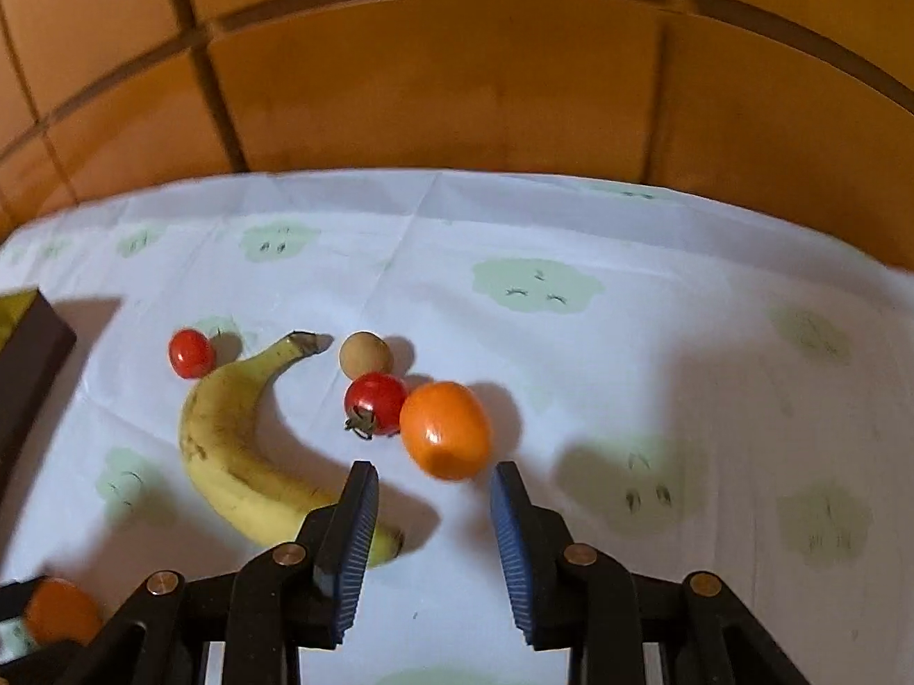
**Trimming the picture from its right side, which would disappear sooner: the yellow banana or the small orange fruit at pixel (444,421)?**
the small orange fruit

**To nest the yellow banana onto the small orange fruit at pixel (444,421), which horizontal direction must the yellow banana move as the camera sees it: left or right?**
right

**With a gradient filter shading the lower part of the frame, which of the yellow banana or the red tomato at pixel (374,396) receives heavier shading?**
the yellow banana

